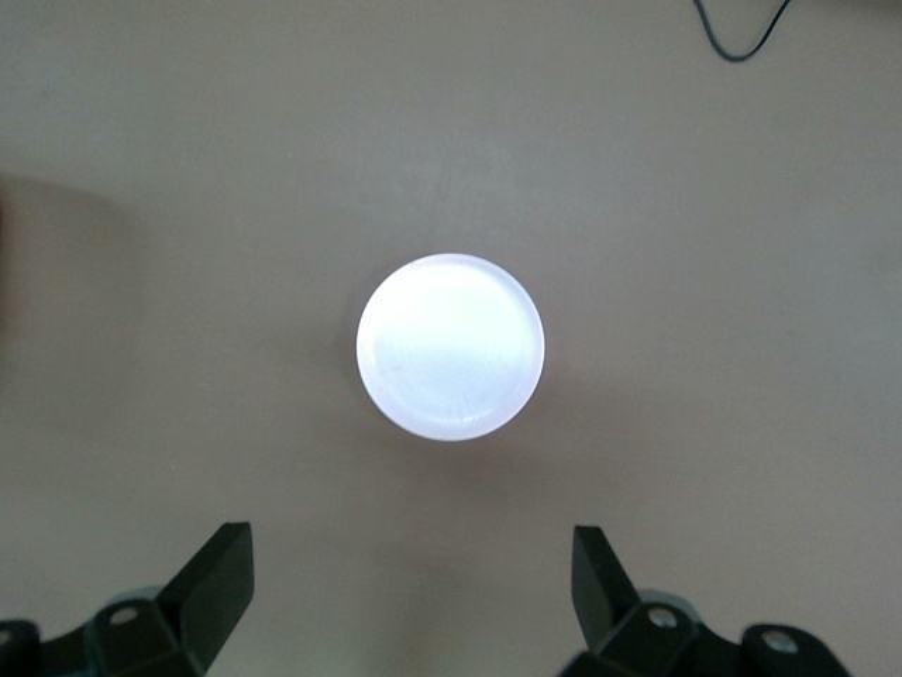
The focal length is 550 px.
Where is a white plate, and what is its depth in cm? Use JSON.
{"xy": [448, 334], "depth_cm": 54.9}
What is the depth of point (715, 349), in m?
0.546
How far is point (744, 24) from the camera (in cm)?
50.3
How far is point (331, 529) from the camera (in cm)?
58.8
